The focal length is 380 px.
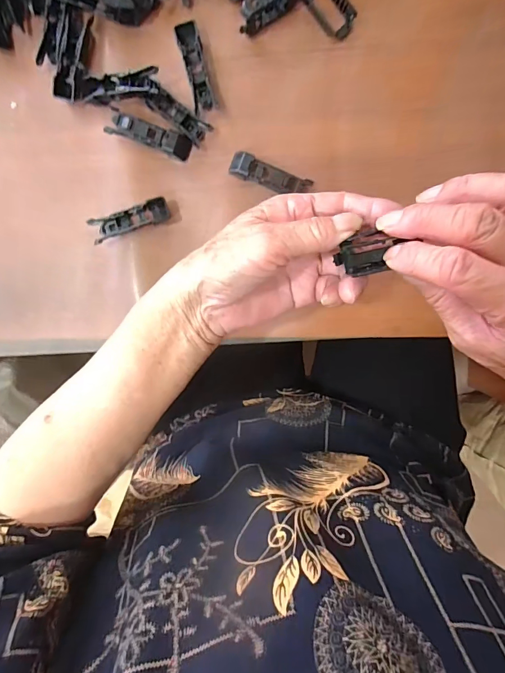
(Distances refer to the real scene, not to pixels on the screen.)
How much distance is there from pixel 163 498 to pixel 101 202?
0.259m

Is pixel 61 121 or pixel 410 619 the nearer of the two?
pixel 410 619

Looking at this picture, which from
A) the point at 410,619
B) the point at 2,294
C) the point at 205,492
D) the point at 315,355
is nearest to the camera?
the point at 410,619

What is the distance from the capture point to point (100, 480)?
0.864 ft

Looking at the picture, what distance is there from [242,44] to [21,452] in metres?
0.349

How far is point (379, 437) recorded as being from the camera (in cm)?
38.0

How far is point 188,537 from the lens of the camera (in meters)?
0.261

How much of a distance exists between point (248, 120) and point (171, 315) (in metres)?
0.190

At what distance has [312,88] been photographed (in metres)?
0.309

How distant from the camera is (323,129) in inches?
12.22

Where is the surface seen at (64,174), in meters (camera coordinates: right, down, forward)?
(-0.164, -0.141, 0.333)

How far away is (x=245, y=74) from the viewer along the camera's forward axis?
315 mm

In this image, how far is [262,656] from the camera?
0.587 ft

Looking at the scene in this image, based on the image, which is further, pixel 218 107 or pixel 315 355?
pixel 315 355

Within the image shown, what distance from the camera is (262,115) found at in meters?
0.317

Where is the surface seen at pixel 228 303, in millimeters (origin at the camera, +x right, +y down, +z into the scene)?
(-15, -21, 235)

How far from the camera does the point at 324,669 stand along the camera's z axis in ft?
0.569

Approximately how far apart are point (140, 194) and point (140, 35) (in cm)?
12.7

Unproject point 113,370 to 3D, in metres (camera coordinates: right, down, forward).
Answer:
(-0.091, 0.022, 0.250)

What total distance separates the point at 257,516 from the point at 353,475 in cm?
9.1

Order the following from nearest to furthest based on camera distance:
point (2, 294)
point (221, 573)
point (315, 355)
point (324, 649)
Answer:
point (324, 649), point (221, 573), point (2, 294), point (315, 355)

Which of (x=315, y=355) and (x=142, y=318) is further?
(x=315, y=355)

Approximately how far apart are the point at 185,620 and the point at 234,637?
0.098 feet
